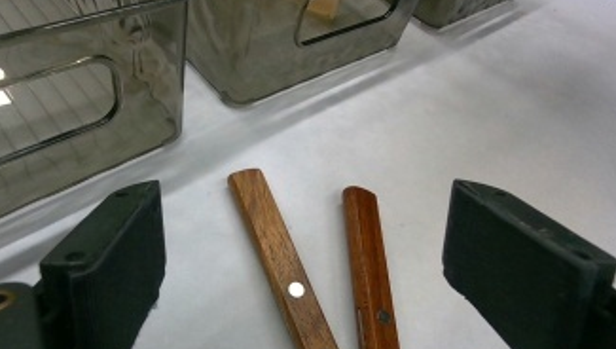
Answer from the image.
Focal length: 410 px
### At what distance from the camera does the spot at pixel (x=2, y=36) appear? I need it in centimeters.
10.5

### For the spot at pixel (x=186, y=124) and the spot at pixel (x=484, y=209), how much farther from the camera is the first? I need it in centimeters.
11.6

### If you stretched a string from the spot at pixel (x=237, y=63) straight to the spot at pixel (x=556, y=145), how long would it be? I need it in centimeters.
20.8

### Please tell me whether the spot at pixel (x=579, y=160) or the spot at pixel (x=237, y=63) is farther from the camera.
spot at pixel (x=579, y=160)

### How far off is the spot at pixel (x=556, y=145) from whoever took this picture? I need it in centimeters.
27.3

### What's the distance to the spot at pixel (x=116, y=99) from the camera position? I need it in centimeters.
14.9

